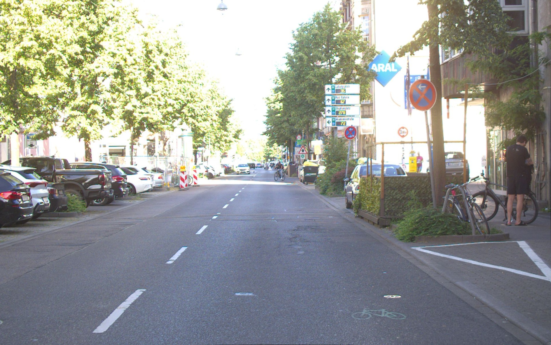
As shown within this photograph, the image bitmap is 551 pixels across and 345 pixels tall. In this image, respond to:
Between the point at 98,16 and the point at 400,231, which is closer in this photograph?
the point at 400,231

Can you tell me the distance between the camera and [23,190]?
2198 centimetres

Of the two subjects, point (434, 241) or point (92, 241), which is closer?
point (434, 241)

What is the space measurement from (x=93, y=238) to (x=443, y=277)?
32.1 ft

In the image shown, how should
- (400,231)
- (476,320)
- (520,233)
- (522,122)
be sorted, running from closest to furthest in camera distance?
(476,320) → (520,233) → (400,231) → (522,122)

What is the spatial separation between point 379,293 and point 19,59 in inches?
744

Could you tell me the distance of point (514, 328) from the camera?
9.16m

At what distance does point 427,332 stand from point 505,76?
1781cm

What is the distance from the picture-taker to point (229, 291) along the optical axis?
11.5m

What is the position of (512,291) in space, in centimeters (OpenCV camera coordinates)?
(279, 141, 1145)

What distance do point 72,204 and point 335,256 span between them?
540 inches

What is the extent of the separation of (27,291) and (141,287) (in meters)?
1.37

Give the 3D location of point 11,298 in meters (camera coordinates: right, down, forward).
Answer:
(-2.98, 1.47, 11.19)

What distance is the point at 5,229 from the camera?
23.5m

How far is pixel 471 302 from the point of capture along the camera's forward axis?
1081cm

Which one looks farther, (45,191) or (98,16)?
(98,16)

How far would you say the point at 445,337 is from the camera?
8.59 meters

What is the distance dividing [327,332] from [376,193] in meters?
15.7

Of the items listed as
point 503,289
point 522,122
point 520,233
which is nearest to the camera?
point 503,289

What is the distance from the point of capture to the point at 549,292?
11045mm

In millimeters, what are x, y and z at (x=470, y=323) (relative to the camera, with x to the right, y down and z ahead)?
(1861, 1449, 9293)

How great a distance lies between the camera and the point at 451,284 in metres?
12.3

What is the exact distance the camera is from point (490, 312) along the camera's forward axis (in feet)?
33.3
